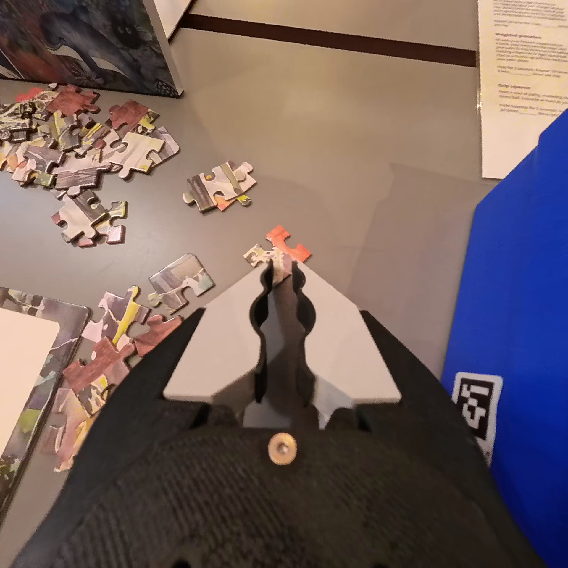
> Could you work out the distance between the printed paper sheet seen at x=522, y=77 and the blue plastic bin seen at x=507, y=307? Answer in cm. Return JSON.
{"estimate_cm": 21.8}
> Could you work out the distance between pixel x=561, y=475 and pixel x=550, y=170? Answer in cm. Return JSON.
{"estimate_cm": 11.2}
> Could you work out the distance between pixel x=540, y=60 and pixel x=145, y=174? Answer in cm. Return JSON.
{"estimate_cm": 33.0}
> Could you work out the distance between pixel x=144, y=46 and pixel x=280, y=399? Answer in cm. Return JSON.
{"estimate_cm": 26.3}
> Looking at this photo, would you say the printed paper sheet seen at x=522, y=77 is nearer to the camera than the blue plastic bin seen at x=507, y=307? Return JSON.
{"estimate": false}
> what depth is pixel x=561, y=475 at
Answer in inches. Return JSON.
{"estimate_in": 2.4}
